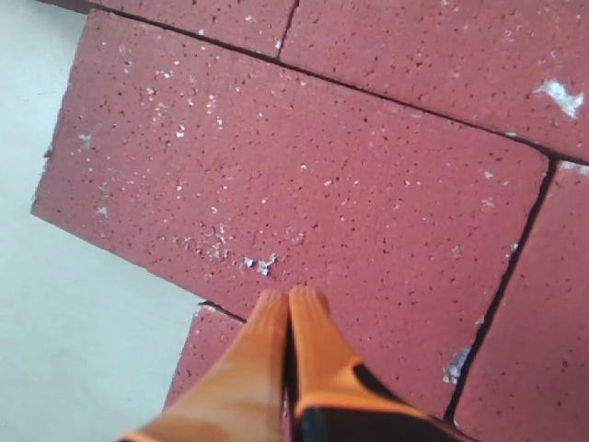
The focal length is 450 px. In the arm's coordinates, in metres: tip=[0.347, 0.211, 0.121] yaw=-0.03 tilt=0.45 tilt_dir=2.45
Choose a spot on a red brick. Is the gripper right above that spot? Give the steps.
Red brick: pixel (526, 390)
Spot straight below the gripper: (359, 259)
Offset right in the image ≈ 0.069 m
Offset up in the image ≈ -0.046 m
Image right, in the arm's axes = (cos(yaw), sin(yaw)) = (cos(-0.03), sin(-0.03)) = (1.000, -0.030)
Image up, in the arm's axes = (-sin(yaw), cos(yaw)) = (0.030, 1.000)
Move = offset right · image right + offset up · image up = 0.069 · (1.000, -0.030) + (-0.046) · (0.030, 1.000) = (0.068, -0.048) m
Target = tip + move = (0.347, 0.211) + (0.068, -0.048) = (0.415, 0.163) m
Length of the move = √(0.068² + (-0.048)²) = 0.083 m
Lined up (within 0.02 m)? 0.083 ≥ 0.02, so no
